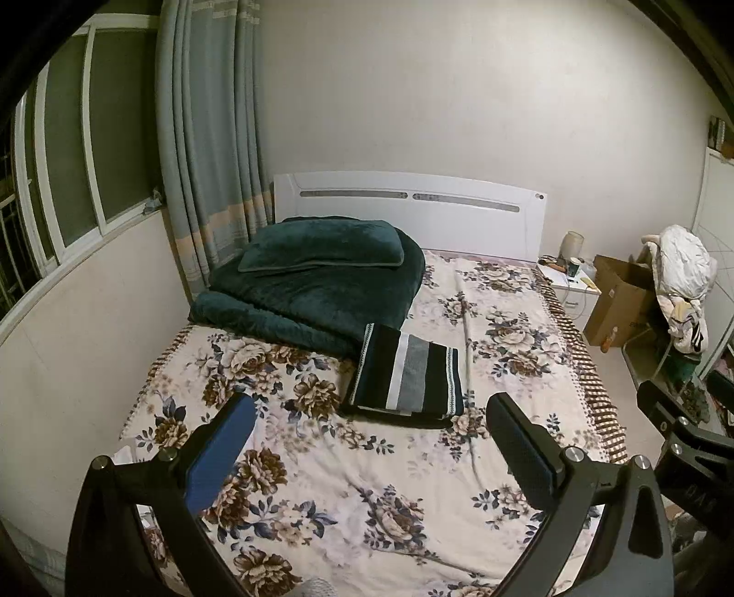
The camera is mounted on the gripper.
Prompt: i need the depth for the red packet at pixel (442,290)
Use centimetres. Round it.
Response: I can't find the red packet in this picture.

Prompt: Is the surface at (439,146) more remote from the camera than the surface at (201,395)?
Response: yes

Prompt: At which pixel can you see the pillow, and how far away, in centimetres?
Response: (325,243), 110 cm

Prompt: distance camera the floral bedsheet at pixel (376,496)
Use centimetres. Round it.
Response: 55 cm from the camera.

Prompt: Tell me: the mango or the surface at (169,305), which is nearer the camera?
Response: I don't see any mango in this image.

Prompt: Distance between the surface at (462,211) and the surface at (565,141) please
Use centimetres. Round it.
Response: About 88 cm, straight-line.

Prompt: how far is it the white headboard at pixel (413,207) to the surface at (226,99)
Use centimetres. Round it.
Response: Looks like 128 cm.

